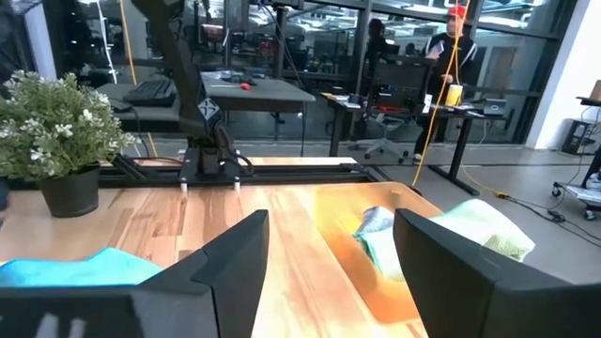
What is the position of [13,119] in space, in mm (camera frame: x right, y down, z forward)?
(-382, -66, 393)

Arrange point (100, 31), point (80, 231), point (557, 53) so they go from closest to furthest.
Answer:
point (80, 231), point (100, 31), point (557, 53)

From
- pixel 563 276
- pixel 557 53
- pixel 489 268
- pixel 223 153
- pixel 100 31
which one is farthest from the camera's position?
pixel 557 53

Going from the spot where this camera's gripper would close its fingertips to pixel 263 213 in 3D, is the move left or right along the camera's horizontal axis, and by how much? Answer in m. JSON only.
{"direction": "left", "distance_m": 0.025}

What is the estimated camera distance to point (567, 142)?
4603mm

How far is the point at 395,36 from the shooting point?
3.547 m

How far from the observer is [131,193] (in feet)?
1.930

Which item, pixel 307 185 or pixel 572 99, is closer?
pixel 307 185

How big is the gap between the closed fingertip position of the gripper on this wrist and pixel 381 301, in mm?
291

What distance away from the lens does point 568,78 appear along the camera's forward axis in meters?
4.206

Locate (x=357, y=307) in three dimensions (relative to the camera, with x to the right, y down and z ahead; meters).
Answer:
(0.065, 0.173, 0.381)

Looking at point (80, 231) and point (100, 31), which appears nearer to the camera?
point (80, 231)

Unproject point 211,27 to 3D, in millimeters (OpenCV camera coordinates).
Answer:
(-954, -1441, 3066)

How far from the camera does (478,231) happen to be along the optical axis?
1.257 feet

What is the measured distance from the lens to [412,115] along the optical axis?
2359 mm

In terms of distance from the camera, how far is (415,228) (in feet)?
0.288

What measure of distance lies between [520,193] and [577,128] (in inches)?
101.51

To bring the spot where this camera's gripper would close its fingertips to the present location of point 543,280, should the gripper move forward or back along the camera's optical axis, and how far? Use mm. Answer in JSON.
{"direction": "back", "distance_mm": 48}

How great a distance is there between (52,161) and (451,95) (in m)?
2.855

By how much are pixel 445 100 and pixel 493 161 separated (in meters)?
1.850

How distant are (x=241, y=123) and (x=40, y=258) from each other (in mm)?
3439

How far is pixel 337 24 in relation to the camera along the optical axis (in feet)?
11.201

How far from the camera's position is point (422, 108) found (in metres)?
2.345

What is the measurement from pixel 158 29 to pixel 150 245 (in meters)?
0.337

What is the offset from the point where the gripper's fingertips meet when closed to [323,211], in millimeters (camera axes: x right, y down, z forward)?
(21, 57, 439)

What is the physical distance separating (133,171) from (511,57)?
195.71 inches

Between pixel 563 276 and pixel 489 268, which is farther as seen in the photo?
pixel 563 276
